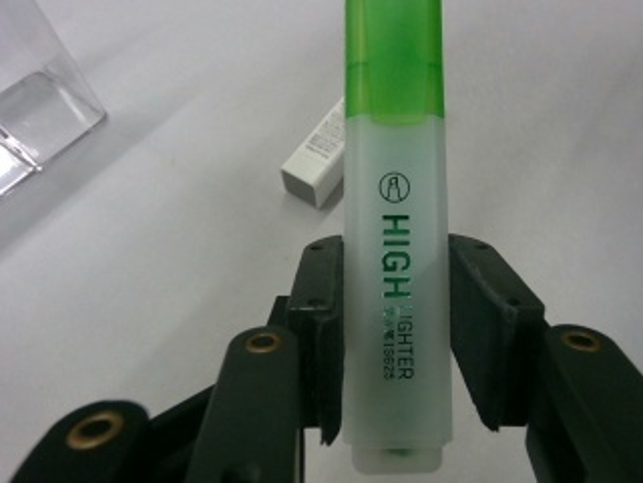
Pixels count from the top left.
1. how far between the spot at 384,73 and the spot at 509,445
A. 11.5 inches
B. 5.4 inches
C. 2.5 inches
B
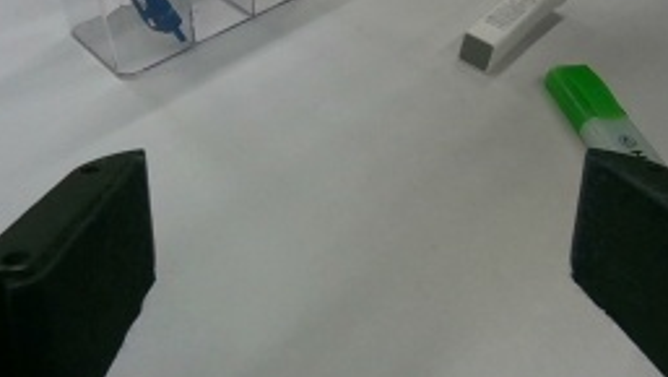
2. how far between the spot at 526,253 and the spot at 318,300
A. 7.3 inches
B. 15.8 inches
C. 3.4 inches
C
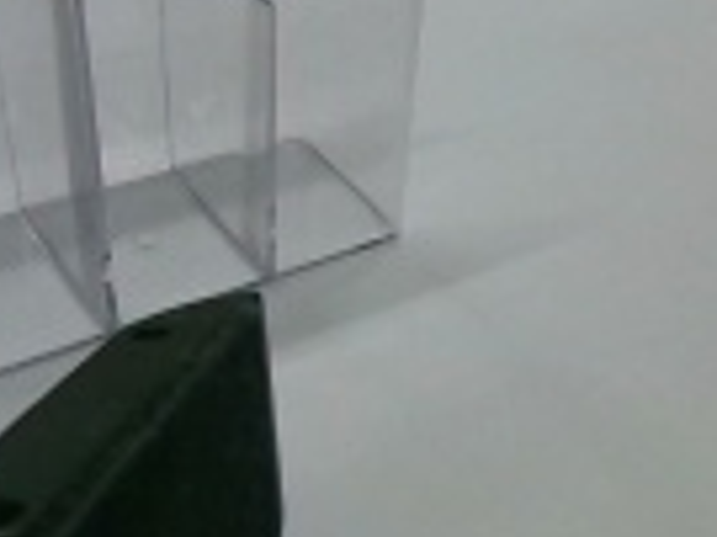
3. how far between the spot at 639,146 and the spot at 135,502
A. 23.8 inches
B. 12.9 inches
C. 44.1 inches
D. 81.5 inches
B
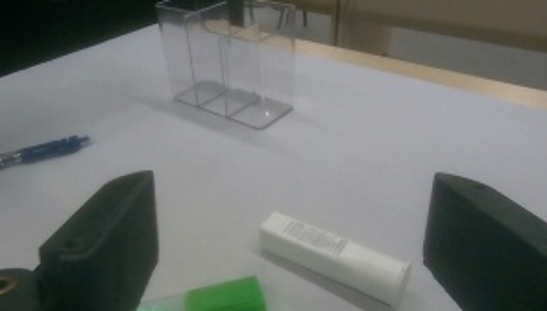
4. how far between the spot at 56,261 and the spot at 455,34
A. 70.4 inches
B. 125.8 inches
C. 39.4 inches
A
